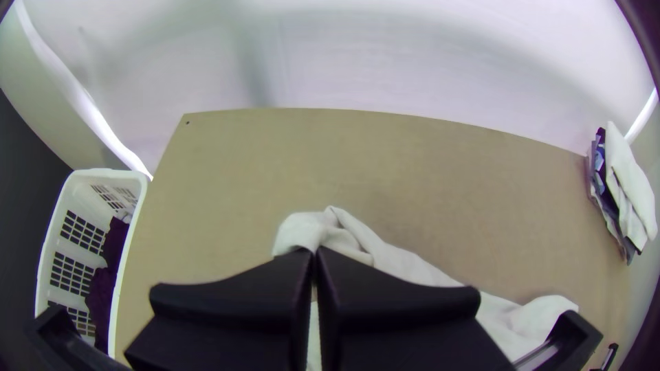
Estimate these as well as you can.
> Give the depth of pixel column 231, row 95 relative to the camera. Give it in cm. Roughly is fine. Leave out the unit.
42
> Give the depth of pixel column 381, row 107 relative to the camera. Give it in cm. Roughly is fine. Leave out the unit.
43
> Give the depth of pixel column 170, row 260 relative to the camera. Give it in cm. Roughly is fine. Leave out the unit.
27
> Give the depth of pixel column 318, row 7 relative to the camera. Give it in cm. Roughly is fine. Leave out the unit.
26
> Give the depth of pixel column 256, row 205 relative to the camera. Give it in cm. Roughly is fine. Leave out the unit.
30
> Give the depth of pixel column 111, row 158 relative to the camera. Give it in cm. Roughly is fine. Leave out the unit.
60
